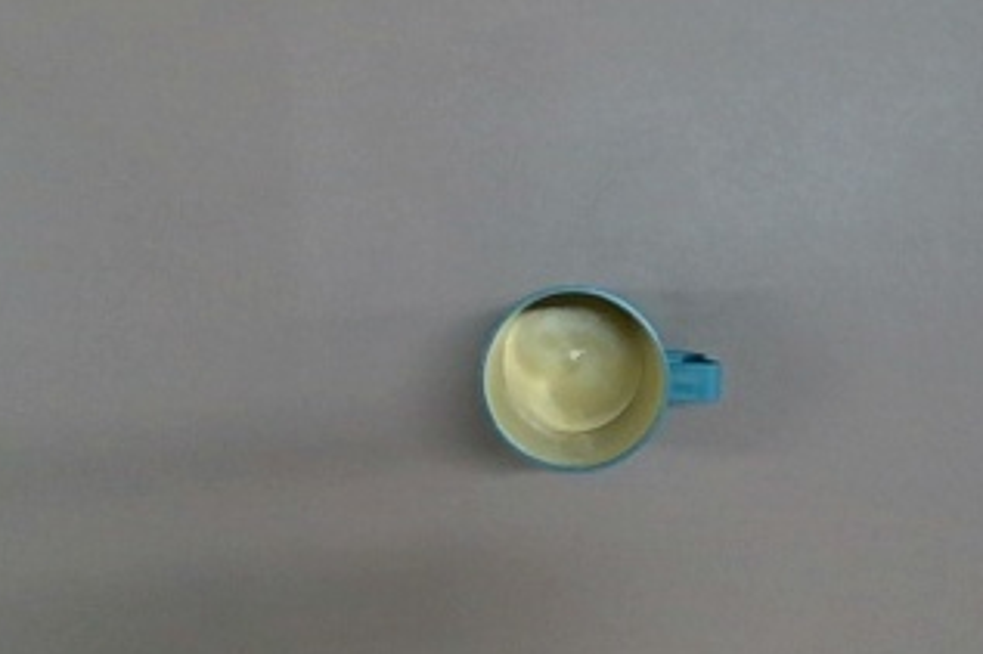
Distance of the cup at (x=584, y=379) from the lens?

Roughly 61.4 cm.

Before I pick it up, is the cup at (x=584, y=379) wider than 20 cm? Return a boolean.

false

